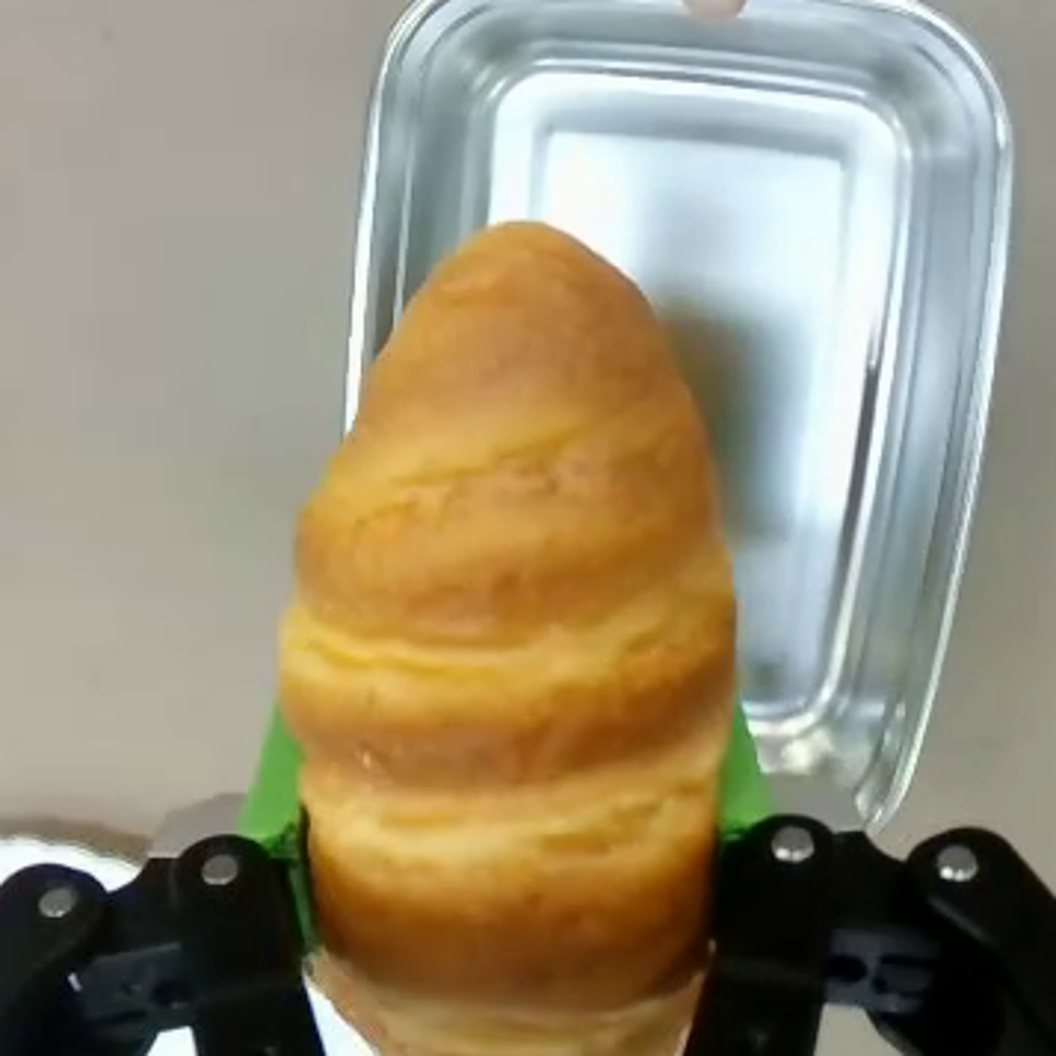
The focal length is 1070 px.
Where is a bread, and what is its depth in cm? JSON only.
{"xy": [504, 637], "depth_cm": 10.1}
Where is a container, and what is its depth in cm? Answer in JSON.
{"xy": [794, 170], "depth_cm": 24.0}
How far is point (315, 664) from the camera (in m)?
0.108
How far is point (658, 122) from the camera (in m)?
0.244
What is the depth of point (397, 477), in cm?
10.5
